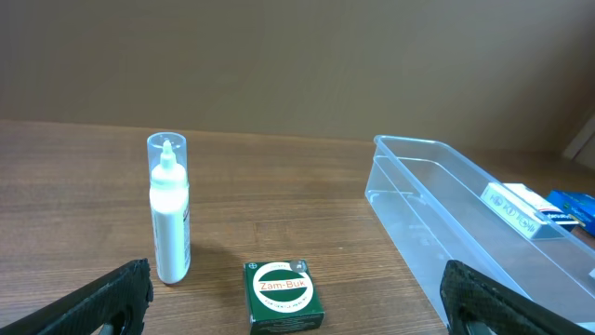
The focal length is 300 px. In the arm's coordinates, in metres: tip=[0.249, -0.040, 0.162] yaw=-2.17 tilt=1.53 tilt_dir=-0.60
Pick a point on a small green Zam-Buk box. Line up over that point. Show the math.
Small green Zam-Buk box: at (285, 311)
Spot straight below the gripper: below the image
Offset right in the image ≈ 0.016 m
Offset up in the image ≈ 0.101 m
Image right, in the arm's axes = (cos(yaw), sin(yaw)) = (cos(-2.17), sin(-2.17)) = (-0.564, -0.826)
Image up, in the arm's axes = (-sin(yaw), cos(yaw)) = (0.826, -0.564)
Move = offset right × image right + offset up × image up = 0.016 × (-0.564, -0.826) + 0.101 × (0.826, -0.564) = (0.074, -0.070) m
Target = tip + move = (0.249, -0.040) + (0.074, -0.070) = (0.323, -0.110) m
Distance to move = √(0.074² + (-0.070)²) = 0.102 m
Already lined up (within 0.02 m)? 0.102 ≥ 0.02, so no
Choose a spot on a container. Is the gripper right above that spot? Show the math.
Container: at (430, 238)
Spot straight below the gripper: below the image
Offset right in the image ≈ 0.164 m
Offset up in the image ≈ 0.180 m
Image right, in the arm's axes = (cos(yaw), sin(yaw)) = (cos(-2.17), sin(-2.17)) = (-0.564, -0.826)
Image up, in the arm's axes = (-sin(yaw), cos(yaw)) = (0.826, -0.564)
Move = offset right × image right + offset up × image up = 0.164 × (-0.564, -0.826) + 0.180 × (0.826, -0.564) = (0.056, -0.237) m
Target = tip + move = (0.249, -0.040) + (0.056, -0.237) = (0.305, -0.277) m
Distance to move = √(0.056² + (-0.237)²) = 0.244 m
Lined up (within 0.02 m)? 0.244 ≥ 0.02, so no
